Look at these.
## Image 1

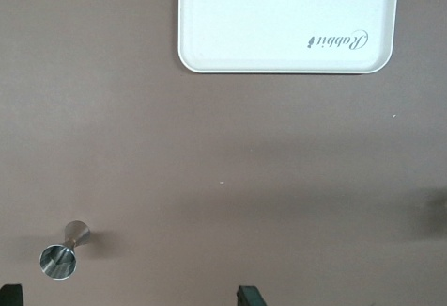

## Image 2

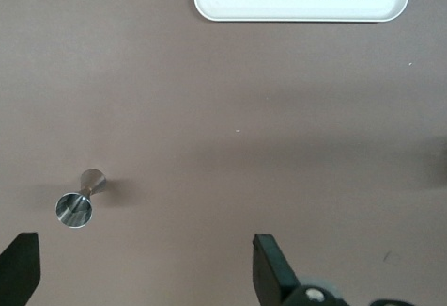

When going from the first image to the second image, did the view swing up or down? Down.
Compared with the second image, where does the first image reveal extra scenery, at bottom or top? Top.
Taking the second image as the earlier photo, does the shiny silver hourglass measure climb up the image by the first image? No.
